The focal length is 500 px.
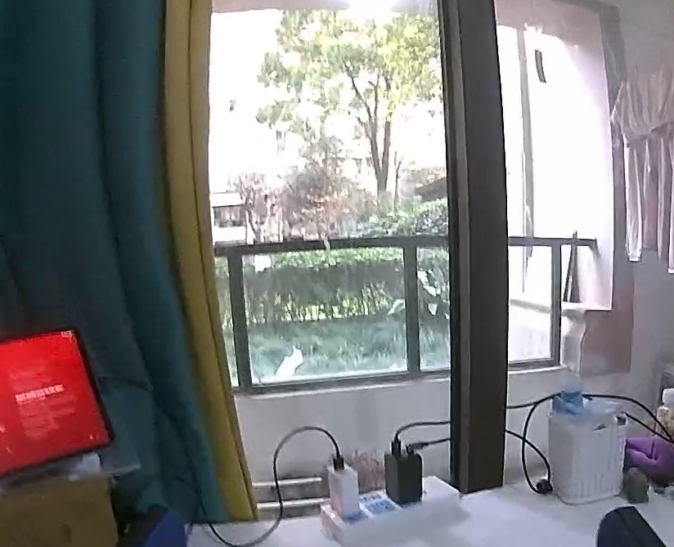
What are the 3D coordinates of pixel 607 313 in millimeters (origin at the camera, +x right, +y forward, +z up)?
(1341, 2243, -160)

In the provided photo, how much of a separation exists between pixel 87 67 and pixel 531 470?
834 mm

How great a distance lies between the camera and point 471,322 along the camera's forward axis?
696 mm

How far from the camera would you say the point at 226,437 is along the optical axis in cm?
57.6

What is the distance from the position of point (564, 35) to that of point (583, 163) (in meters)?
0.638

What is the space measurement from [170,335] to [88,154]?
0.749ft

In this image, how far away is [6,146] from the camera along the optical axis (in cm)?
52.2

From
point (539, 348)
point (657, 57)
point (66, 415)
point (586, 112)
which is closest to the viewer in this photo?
point (66, 415)

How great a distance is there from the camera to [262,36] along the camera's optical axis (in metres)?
0.762

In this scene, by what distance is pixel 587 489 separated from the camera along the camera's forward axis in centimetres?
57.6

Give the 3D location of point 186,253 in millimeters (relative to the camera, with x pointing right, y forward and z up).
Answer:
(-160, 521, 25)

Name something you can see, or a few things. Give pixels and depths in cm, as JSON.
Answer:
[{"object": "red-screened tablet", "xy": [12, 401], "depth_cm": 46.8}, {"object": "power strip", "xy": [387, 515], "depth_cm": 57.0}, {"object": "cardboard box", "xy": [12, 531], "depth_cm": 39.9}, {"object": "white basket", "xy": [584, 458], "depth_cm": 57.6}]

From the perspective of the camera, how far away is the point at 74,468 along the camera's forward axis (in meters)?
0.471

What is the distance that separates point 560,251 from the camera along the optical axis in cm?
238.3

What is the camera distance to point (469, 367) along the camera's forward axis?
70.0 cm

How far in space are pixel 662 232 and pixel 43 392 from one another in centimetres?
183.4

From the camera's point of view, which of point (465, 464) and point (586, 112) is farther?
point (586, 112)

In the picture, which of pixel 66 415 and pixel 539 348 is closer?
pixel 66 415
